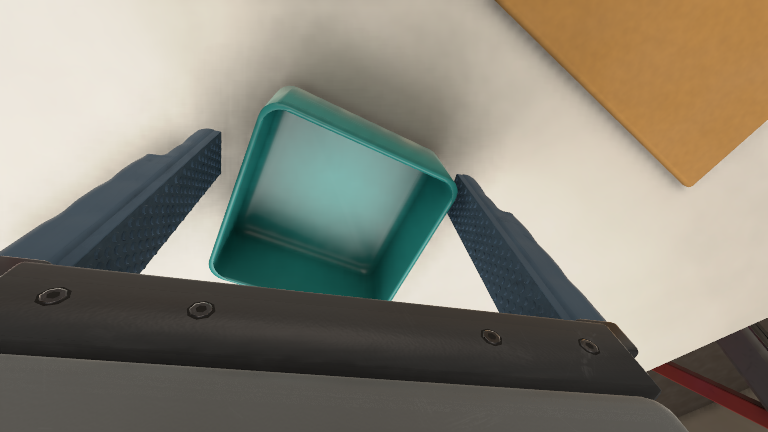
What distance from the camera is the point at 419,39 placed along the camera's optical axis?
0.20 m

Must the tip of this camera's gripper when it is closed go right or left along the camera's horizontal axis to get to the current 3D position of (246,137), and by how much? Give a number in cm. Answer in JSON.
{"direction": "left", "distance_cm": 5.7}

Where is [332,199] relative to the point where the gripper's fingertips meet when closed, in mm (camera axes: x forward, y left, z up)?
(29, 10, -13)

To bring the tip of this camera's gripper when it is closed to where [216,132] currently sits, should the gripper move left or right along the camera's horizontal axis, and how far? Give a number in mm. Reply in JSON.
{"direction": "left", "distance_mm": 61}

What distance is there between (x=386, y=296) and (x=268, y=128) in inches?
4.68

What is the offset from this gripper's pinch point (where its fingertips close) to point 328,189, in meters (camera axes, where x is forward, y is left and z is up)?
(0.026, 0.012, -0.007)

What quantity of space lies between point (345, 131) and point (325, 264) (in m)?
0.11

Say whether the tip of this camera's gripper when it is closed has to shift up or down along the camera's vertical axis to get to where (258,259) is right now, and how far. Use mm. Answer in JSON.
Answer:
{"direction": "down", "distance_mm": 51}

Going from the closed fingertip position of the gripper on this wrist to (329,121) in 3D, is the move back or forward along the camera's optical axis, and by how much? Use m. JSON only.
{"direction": "back", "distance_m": 0.037}

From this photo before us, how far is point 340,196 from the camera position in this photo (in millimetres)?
234

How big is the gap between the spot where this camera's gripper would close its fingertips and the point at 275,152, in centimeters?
4.5

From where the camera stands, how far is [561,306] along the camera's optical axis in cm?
11.5

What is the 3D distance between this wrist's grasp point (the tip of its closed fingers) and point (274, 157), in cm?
4.5

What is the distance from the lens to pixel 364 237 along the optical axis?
25.1cm

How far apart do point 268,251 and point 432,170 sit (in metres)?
0.12

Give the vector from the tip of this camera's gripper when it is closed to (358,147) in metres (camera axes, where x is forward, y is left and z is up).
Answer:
(0.014, -0.008, 0.017)

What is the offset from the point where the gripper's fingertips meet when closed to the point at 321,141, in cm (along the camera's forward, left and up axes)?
(1.0, 1.4, 2.0)

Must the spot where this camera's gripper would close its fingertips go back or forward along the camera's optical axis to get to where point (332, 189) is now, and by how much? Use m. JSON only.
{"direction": "forward", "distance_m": 0.026}

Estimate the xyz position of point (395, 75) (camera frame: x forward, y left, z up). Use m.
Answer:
(0.205, -0.006, 0.079)

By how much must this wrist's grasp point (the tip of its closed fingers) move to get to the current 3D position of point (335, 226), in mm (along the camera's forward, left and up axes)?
(39, 9, -31)
